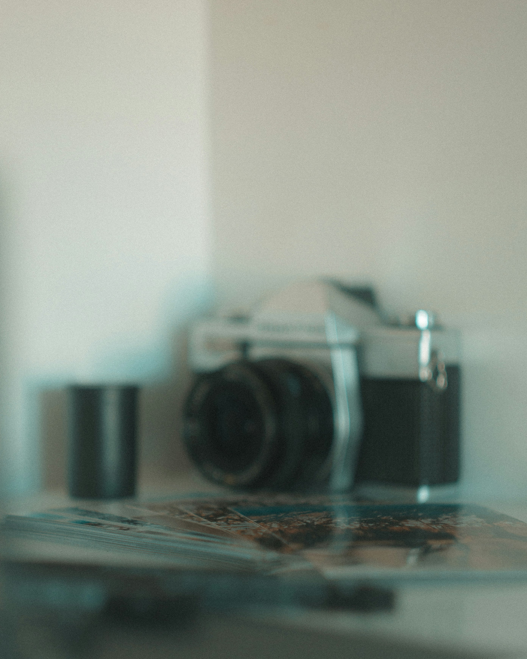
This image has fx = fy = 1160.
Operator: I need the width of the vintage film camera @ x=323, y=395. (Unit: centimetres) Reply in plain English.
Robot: The real width of the vintage film camera @ x=323, y=395 is roughly 12.2 cm.
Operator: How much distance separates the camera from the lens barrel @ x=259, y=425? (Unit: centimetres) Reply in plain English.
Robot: From the lens, the lens barrel @ x=259, y=425 is about 52.8 cm away.
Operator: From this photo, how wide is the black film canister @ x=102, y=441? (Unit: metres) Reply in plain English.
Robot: The black film canister @ x=102, y=441 has a width of 0.030 m.
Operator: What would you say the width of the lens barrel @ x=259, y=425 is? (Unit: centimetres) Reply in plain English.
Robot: Measured across, the lens barrel @ x=259, y=425 comes to 5.9 cm.
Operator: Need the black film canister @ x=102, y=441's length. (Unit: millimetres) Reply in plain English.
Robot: The object referred to as the black film canister @ x=102, y=441 is roughly 51 mm long.
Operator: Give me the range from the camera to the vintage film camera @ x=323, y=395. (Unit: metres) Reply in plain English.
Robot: Looking through the camera, the vintage film camera @ x=323, y=395 is about 0.526 m away.
